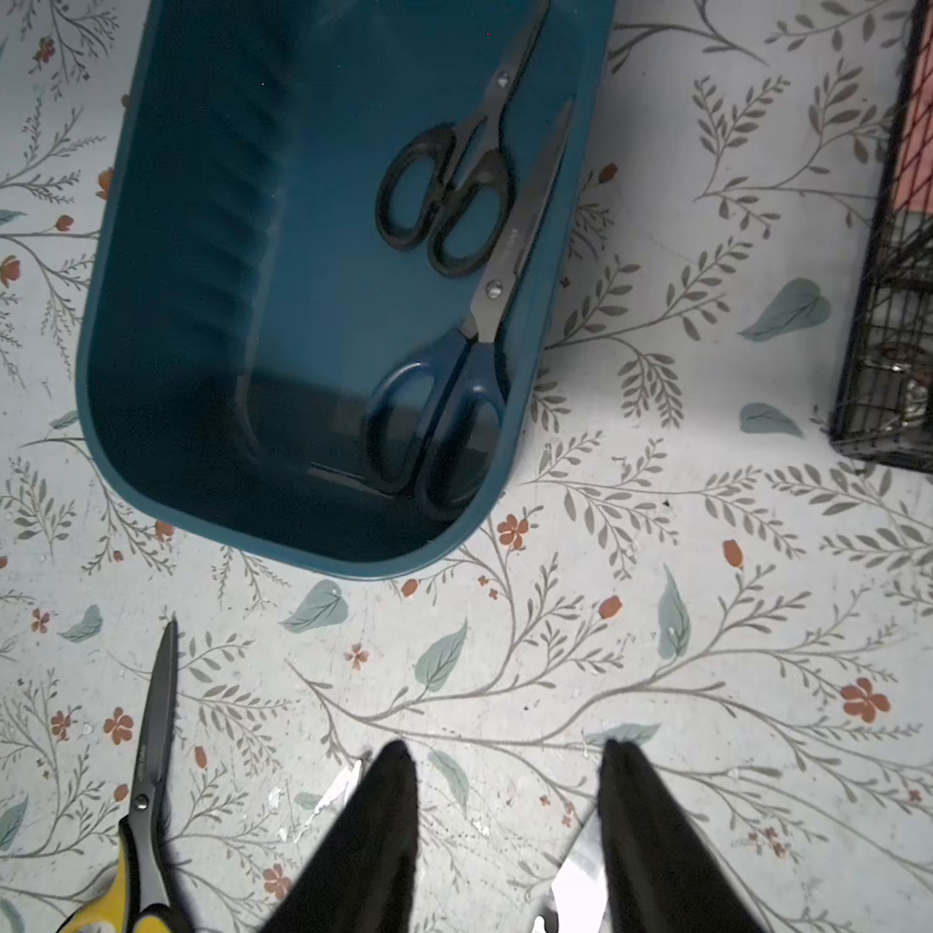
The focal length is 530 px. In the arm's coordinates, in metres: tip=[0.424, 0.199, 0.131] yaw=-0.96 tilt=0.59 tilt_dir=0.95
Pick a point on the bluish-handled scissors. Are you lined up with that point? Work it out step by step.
Bluish-handled scissors: at (456, 361)
Going straight down, the gripper lands at: (586, 631)
Offset right in the image ≈ -0.052 m
Offset up in the image ≈ 0.102 m
Image right, in the arm's axes = (cos(yaw), sin(yaw)) = (cos(-0.96), sin(-0.96)) = (0.574, -0.819)
Image up, in the arm's axes = (-sin(yaw), cos(yaw)) = (0.819, 0.574)
Move = offset right × image right + offset up × image up = -0.052 × (0.574, -0.819) + 0.102 × (0.819, 0.574) = (0.054, 0.101) m
New position = tip + move = (0.424, 0.199) + (0.054, 0.101) = (0.478, 0.300) m
Distance to move = √(0.054² + 0.101²) = 0.115 m
Lined up (within 0.02 m)? 0.115 ≥ 0.02, so no
